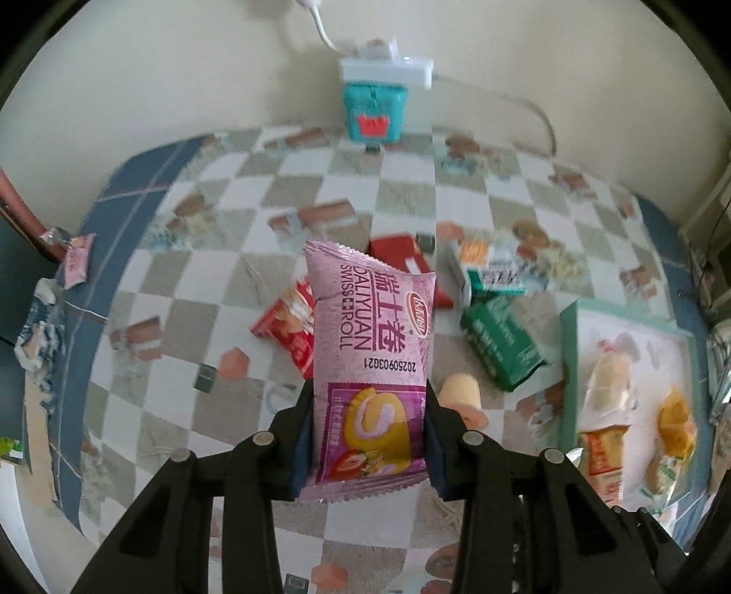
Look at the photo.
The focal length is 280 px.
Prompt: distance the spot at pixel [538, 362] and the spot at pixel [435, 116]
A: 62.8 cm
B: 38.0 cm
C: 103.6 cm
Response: B

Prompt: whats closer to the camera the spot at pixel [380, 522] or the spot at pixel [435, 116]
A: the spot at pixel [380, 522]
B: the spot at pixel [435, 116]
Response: A

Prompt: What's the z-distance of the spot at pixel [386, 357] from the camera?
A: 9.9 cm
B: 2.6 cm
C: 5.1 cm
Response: A

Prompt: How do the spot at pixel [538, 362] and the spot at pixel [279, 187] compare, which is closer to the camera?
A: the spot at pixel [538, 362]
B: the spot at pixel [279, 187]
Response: A

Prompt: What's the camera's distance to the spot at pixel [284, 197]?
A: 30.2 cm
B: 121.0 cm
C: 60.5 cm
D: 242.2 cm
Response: A

